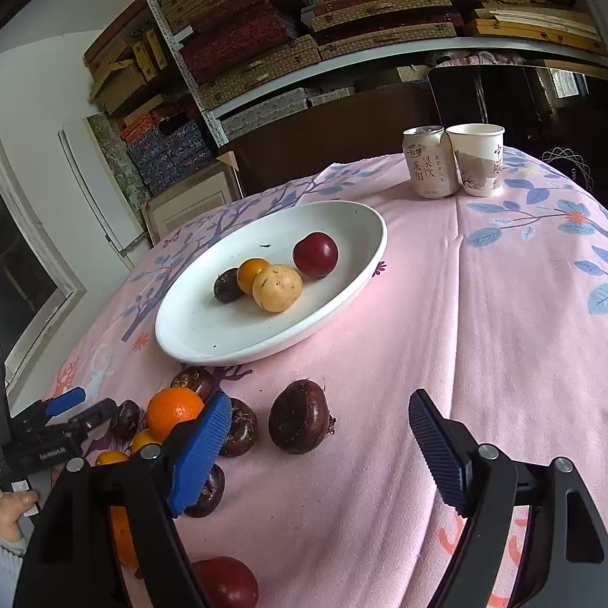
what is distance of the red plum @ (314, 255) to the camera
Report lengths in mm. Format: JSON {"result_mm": 250}
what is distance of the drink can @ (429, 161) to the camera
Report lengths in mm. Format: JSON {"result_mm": 292}
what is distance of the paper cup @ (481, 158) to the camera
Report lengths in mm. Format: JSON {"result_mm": 253}
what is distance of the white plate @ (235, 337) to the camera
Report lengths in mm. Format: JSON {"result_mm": 250}
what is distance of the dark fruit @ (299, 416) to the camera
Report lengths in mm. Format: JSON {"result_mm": 150}
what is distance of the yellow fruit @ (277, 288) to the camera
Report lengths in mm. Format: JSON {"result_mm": 237}
